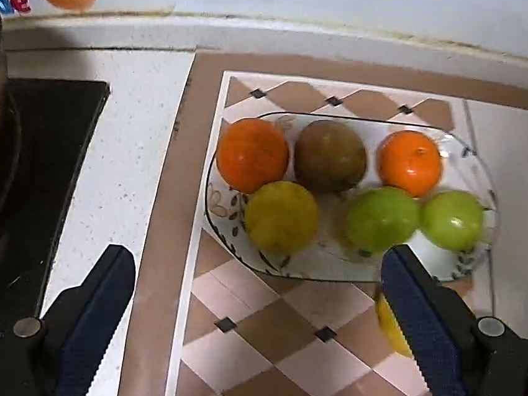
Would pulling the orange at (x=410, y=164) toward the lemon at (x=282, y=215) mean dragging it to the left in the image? yes
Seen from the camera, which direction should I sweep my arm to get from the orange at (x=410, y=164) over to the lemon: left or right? left
